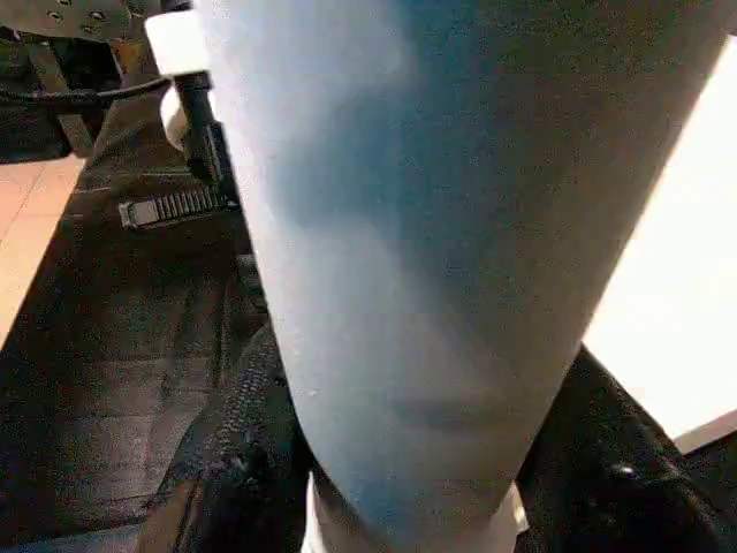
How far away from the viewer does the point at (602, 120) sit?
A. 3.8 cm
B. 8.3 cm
A
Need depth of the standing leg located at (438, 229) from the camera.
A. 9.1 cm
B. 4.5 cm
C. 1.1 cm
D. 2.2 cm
B
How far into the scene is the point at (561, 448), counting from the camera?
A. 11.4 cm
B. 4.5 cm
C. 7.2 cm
C
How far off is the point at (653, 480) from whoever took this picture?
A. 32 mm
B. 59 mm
B
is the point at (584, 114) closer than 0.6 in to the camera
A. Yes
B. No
B
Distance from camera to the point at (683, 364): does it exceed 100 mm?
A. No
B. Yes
B
